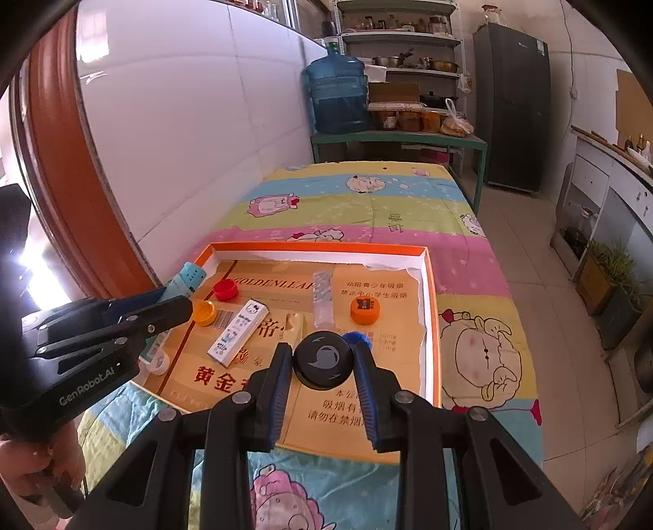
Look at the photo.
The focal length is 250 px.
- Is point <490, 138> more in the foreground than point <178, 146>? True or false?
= False
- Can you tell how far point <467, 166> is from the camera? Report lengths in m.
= 1.909
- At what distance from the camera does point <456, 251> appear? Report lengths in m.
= 0.314
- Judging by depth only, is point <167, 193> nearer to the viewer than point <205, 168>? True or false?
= True
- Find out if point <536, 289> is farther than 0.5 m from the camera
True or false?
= True
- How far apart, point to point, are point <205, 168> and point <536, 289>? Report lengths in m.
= 1.338
